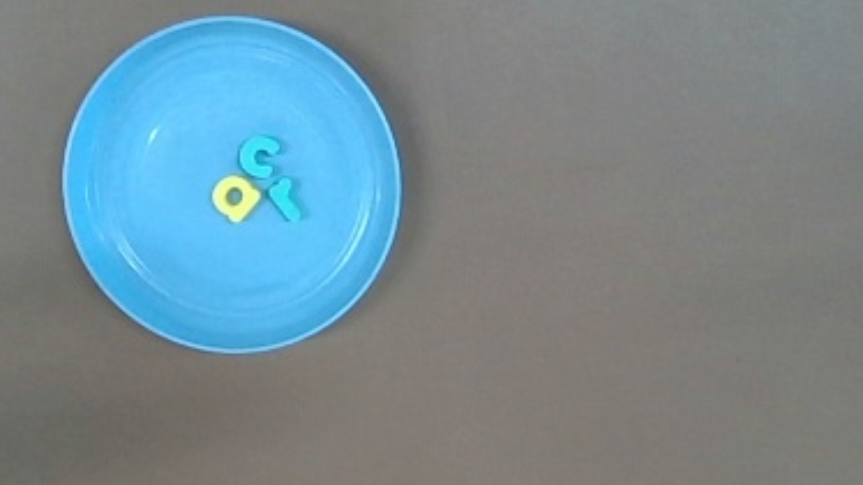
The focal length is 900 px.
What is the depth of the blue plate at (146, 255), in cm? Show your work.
Physical span ≈ 19.8 cm
Edge pixels: (63, 184), (402, 184)
Span in the image = 402 − 63 = 339 px
Distance = focal length × physical span ÷ span in the image = 900 × 19.8 ÷ 339 = 52.6 cm
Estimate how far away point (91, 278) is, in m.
0.56
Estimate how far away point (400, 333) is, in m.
0.57
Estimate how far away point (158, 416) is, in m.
0.58
